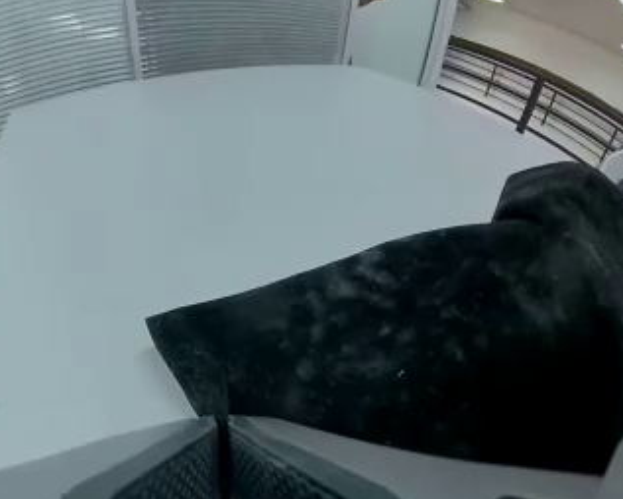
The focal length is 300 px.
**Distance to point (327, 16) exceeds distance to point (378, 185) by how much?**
Around 0.920 m.

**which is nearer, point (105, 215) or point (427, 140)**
Point (105, 215).

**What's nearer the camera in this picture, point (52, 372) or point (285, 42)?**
Point (52, 372).

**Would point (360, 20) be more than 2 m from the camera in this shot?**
No.

